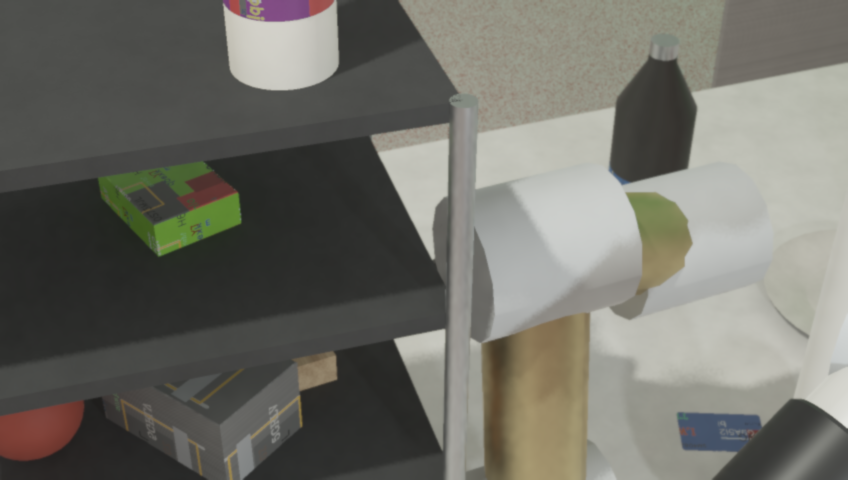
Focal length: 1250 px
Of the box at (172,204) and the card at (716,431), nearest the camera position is the box.
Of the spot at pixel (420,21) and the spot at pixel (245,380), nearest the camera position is the spot at pixel (245,380).
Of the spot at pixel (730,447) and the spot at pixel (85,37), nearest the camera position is the spot at pixel (85,37).
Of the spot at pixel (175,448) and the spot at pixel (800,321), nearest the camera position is the spot at pixel (175,448).
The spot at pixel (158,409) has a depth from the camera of 0.82 m.
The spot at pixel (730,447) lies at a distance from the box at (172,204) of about 0.71 m.
